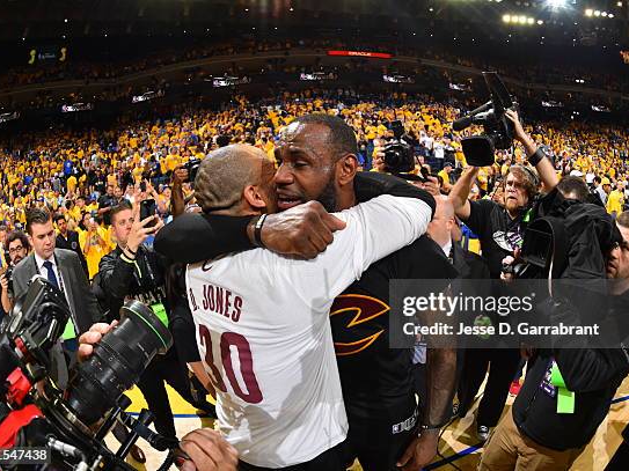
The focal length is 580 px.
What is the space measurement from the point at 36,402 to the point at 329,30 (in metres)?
35.1

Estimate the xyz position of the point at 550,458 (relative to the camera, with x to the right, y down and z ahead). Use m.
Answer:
(1.03, 0.97, 2.51)

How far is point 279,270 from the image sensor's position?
1.53 meters

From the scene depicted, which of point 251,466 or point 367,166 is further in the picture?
point 367,166

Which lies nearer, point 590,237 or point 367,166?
point 590,237

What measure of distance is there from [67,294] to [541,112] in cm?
3662

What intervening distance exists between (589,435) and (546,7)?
3666 cm

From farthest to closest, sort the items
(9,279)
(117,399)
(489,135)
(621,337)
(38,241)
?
(9,279) > (38,241) > (489,135) > (621,337) > (117,399)

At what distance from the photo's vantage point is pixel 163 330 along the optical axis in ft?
4.31

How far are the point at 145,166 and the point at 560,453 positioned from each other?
1560 centimetres

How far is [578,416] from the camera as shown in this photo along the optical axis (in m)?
2.43

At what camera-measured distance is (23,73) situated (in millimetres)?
28744

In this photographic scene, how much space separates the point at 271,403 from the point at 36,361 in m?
0.76

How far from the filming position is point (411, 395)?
2.07 m

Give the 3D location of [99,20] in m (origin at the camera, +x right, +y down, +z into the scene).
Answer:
(-10.29, -10.30, 28.01)

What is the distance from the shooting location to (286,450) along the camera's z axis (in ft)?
5.69

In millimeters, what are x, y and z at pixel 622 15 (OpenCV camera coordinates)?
(18318, -13083, 34252)

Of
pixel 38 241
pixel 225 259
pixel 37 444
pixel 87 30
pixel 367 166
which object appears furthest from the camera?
pixel 87 30

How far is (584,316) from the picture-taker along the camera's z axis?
230 centimetres

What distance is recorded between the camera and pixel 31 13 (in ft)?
85.7

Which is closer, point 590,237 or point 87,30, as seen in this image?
point 590,237

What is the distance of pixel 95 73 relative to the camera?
99.0 feet

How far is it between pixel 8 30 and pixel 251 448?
29389mm
